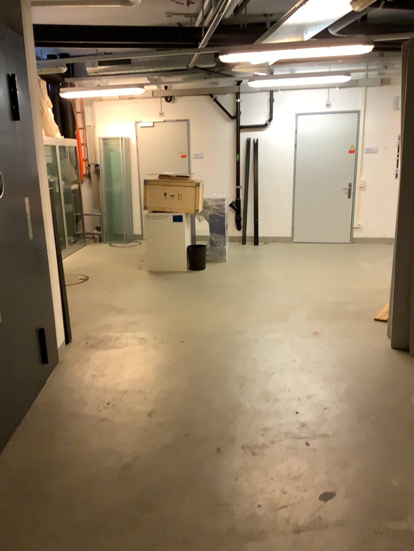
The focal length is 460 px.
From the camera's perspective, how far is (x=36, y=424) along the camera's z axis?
2984mm

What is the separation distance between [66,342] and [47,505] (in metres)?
2.03

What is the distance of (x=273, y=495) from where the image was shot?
2320 mm

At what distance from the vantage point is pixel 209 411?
3105 millimetres

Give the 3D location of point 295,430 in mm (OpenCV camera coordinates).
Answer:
(557, 1007, 2871)

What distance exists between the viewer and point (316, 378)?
350 centimetres

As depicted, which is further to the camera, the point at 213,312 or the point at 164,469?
the point at 213,312

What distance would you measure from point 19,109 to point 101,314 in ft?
7.96

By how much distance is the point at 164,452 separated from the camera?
268 centimetres

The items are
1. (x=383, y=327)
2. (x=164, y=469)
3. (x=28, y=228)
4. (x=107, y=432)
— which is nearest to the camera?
(x=164, y=469)

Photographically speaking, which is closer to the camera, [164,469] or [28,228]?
[164,469]

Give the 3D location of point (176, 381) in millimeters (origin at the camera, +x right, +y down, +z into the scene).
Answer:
(-225, 857, 3529)

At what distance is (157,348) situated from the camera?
4.11 metres

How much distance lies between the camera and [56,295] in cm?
384

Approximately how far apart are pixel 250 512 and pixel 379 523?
0.60m

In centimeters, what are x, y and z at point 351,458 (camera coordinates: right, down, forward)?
(82, 107, 259)

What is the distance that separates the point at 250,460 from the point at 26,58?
299cm

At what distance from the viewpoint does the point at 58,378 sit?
3598 mm

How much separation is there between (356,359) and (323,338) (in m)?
0.49

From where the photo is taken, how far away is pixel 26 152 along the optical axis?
304cm

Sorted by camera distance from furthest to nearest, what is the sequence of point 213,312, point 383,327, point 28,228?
point 213,312 → point 383,327 → point 28,228

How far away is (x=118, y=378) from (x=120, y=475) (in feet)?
3.77
